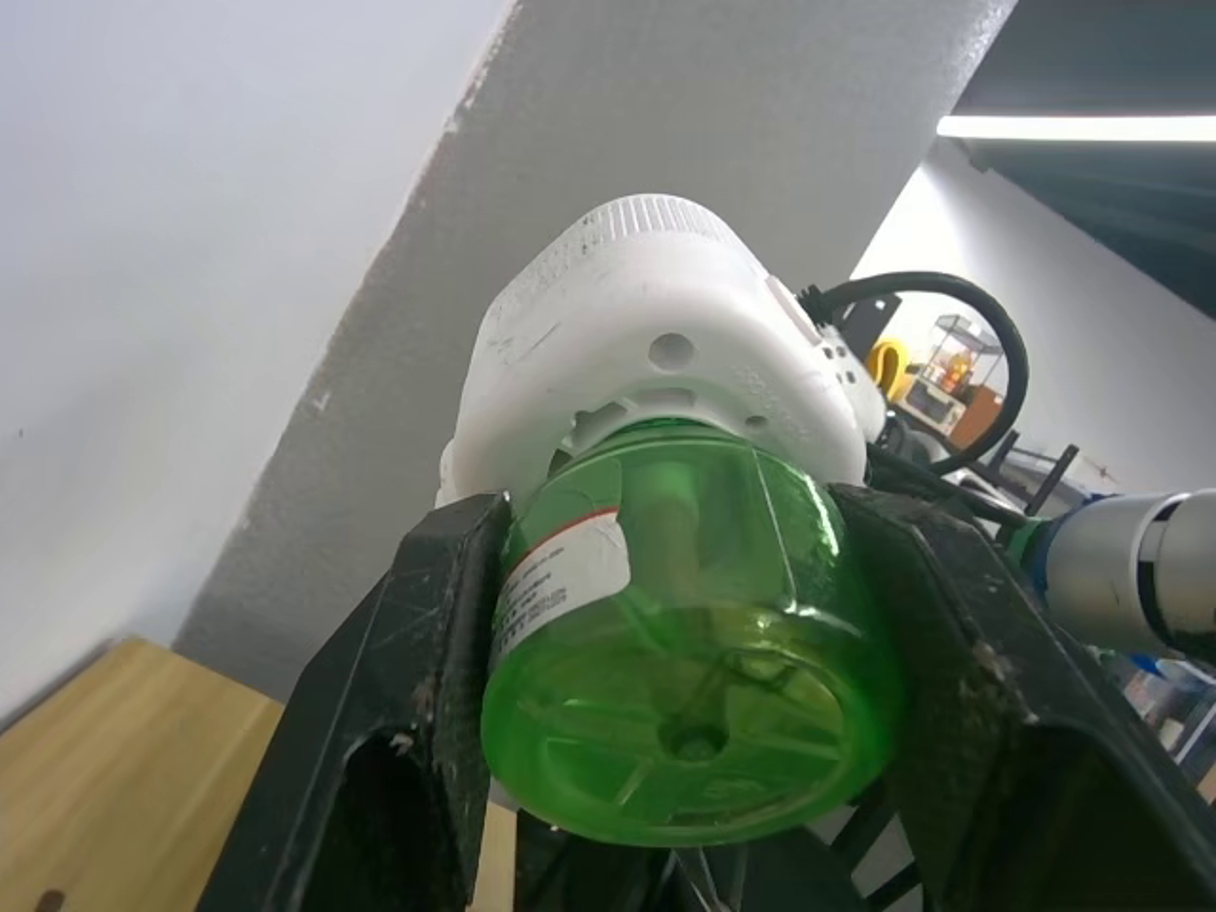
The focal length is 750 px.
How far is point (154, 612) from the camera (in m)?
0.563
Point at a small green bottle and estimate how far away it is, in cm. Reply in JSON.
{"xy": [694, 688], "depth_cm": 6.9}
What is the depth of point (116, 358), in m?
0.329
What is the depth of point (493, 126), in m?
0.582
